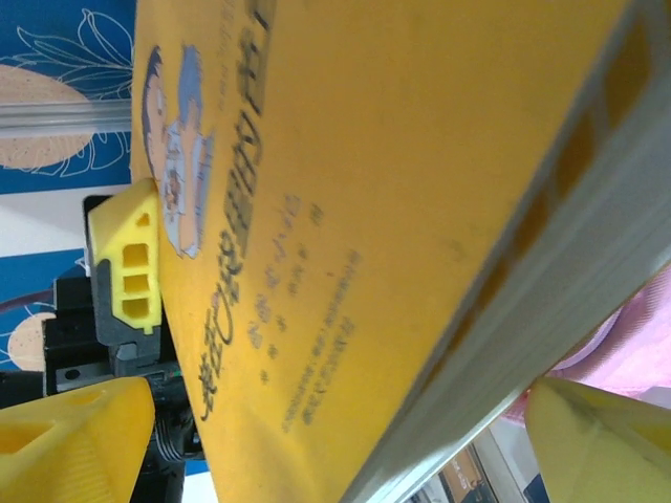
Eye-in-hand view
- Looking at the gripper, is the student bag @ column 629, row 335 off to its left or its right?
= right
- How far should the end effector advance along its axis to be level with the student bag @ column 629, row 335 in centimeters? Number only.
= 10
- For a student exercise: find the displacement, in the gripper frame, from the fingertips to the yellow book @ column 346, row 210. [centimeters]
= right: 0, up: 5 and back: 1
